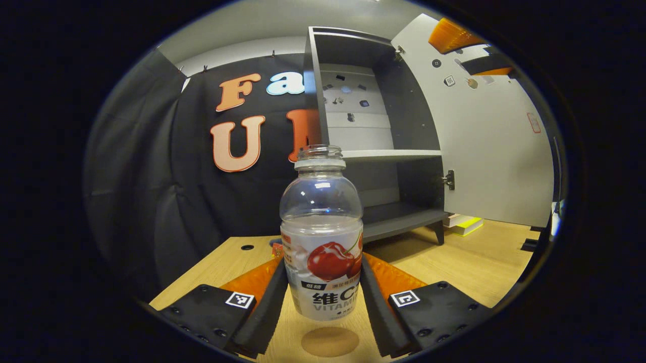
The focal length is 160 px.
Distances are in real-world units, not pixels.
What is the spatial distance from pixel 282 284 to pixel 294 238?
51 millimetres

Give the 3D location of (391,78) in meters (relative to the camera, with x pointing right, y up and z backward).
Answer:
(0.303, 0.520, -0.507)

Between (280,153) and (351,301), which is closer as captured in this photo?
(351,301)

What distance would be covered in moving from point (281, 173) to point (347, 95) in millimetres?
508

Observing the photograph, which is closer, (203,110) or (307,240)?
(307,240)

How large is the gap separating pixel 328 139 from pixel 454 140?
0.336 m

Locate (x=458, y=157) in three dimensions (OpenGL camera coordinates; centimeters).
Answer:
(34.9, 7.7, -29.8)

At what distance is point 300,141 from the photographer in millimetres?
711

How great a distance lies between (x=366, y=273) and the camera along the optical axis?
0.332 feet

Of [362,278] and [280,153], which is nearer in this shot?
[362,278]

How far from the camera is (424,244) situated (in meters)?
0.411

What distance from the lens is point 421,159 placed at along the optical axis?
439mm

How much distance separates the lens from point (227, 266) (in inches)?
14.80

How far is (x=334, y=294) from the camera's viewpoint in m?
0.096

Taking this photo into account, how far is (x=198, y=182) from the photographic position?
0.695 meters

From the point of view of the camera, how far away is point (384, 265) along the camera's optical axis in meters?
0.106

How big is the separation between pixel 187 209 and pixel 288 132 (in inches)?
28.15

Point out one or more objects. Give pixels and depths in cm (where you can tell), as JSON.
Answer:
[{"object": "tall dark grey cabinet", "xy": [404, 126], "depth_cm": 53.3}, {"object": "round brown coaster", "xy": [330, 341]}]
